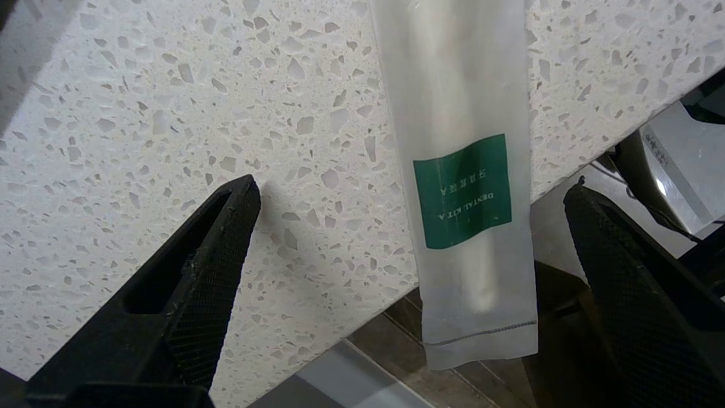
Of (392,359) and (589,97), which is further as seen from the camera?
(392,359)

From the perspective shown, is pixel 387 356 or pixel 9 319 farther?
pixel 387 356

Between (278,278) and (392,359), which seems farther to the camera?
(392,359)

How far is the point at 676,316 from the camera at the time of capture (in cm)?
8.1

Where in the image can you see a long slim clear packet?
(458, 93)

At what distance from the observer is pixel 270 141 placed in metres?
0.126

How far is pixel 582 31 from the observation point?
0.349 feet

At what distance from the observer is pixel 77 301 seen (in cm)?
16.1

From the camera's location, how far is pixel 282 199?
135 millimetres

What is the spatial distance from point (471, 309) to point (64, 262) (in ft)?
0.464

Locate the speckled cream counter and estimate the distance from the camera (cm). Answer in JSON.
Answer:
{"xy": [158, 108], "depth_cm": 12.4}

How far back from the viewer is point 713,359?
0.239 feet

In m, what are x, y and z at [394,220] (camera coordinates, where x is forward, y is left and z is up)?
(0.136, -0.010, -0.005)

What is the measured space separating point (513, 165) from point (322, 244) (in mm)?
65

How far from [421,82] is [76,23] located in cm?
9.1

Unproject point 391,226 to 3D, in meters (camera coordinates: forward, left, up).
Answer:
(0.136, -0.009, -0.007)

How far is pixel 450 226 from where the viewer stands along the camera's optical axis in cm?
11.9

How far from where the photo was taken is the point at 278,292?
152 millimetres

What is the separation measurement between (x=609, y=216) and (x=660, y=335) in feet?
0.122
